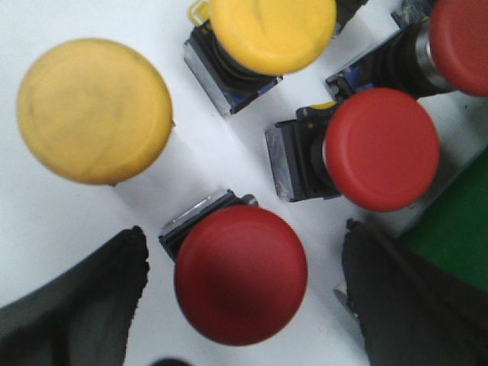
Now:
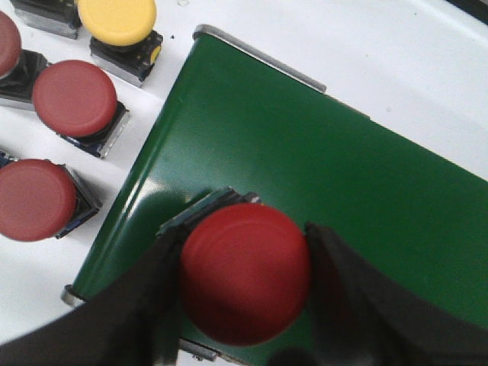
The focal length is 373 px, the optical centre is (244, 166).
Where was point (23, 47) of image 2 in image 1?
out of view
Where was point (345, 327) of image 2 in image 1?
on the gripper
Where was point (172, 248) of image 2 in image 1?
on the gripper
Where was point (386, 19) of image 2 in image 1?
out of view
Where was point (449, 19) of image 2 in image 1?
out of view
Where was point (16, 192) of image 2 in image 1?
[369, 141]
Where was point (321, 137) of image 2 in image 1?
out of view
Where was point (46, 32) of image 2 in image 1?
out of view
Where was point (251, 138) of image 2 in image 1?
out of view
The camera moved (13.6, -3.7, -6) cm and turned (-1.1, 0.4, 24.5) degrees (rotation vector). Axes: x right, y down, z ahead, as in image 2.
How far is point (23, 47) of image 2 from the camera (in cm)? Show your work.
In image 1: out of view, so can't triangulate
Depth by eye ~ 24.5 cm
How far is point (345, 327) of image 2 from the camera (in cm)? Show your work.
In image 1: it moves with the camera, so can't triangulate
Depth by eye ~ 8.7 cm
